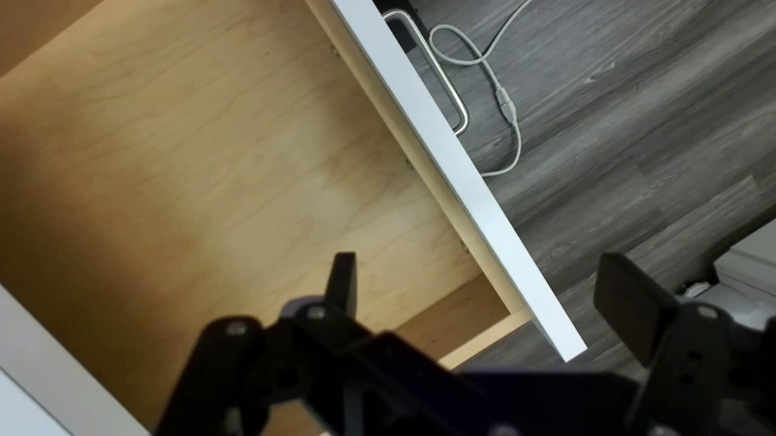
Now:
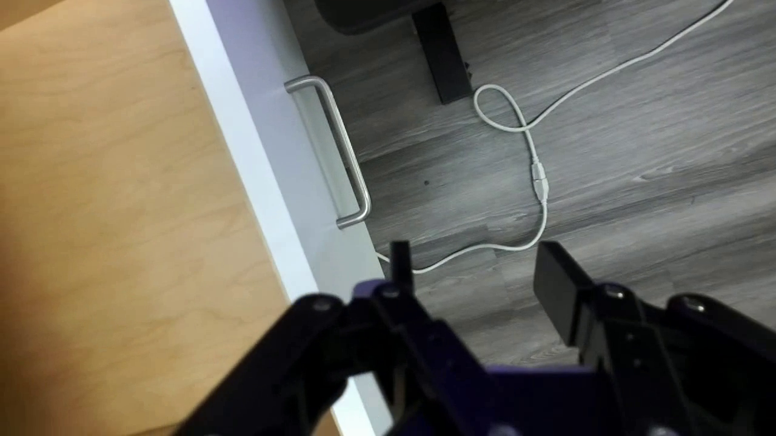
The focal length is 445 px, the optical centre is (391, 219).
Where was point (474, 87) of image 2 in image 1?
[428, 30]
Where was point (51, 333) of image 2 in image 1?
[178, 333]
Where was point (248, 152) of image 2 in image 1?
[399, 73]
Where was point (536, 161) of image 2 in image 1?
[499, 87]
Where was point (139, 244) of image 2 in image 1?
[246, 220]
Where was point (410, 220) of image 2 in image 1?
hidden
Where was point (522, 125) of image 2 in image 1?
[478, 56]
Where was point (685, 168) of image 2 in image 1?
[625, 59]
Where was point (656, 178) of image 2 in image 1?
[603, 76]
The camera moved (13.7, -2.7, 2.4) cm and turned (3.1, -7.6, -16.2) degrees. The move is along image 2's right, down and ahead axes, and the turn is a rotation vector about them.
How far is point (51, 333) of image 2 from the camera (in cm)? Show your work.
Match in image 1: (178, 333)
Lens distortion: small
Without the rotation = (178, 333) rotated by (-3.1, 7.6, 16.2) degrees = (219, 298)
Shift in x = 219 − 51 = 168 px
Pixels from centre = 219 − 391 = -172 px
Depth = (focal length × move right − pixels from centre × move ahead) ÷ shift = (445 × 13.7 − (-172) × 2.4) ÷ 168 = (6096.5 − (-412.8)) ÷ 168 = 6509.3 ÷ 168 = 38.7 cm
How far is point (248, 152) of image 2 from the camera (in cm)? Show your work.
Match in image 1: (399, 73)
Lens distortion: small
Without the rotation = (399, 73) rotated by (-3.1, 7.6, 16.2) degrees = (495, 113)
Shift in x = 495 − 248 = 247 px
Pixels from centre = 495 − 391 = 104 px
Depth = (focal length × move right − pixels from centre × move ahead) ÷ shift = (445 × 13.7 − 104 × 2.4) ÷ 247 = (6096.5 − 249.6) ÷ 247 = 5846.9 ÷ 247 = 23.7 cm
